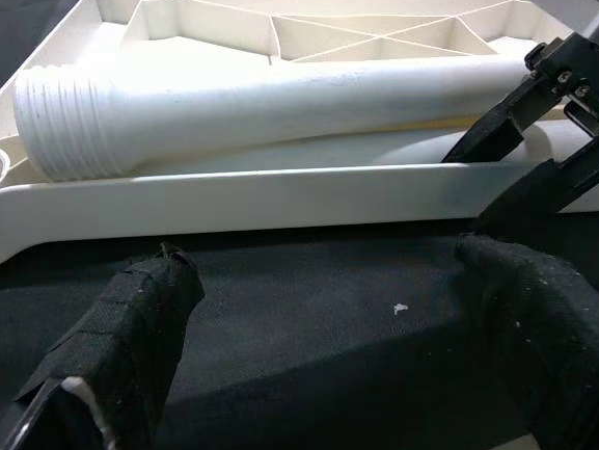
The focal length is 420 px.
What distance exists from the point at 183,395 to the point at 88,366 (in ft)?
0.353

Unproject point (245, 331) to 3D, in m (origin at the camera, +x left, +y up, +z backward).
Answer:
(0.022, -0.043, -0.176)

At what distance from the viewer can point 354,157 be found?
0.682ft

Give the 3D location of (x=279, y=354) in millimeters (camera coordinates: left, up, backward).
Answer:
(8, -52, -171)

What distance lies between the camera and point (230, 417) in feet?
0.514

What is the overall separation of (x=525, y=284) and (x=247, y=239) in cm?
13.7

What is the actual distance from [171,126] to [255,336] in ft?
0.306

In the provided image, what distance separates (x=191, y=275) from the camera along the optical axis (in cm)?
9.6

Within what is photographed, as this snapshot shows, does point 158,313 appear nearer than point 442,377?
Yes

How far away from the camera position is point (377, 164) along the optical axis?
208mm

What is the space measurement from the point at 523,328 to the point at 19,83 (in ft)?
0.599

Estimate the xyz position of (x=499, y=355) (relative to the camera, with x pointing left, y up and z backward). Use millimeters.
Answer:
(-40, -26, -84)

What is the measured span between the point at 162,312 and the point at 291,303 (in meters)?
0.109

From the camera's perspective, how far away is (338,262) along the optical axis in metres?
0.203

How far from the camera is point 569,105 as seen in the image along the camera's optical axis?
0.607 ft

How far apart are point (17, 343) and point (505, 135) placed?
22.0 cm

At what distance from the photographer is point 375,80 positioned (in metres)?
0.200

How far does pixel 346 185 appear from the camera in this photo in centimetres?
19.1

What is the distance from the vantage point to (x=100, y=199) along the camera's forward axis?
17.4 cm

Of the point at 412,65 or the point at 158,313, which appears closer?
the point at 158,313

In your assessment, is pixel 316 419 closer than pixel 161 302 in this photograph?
No
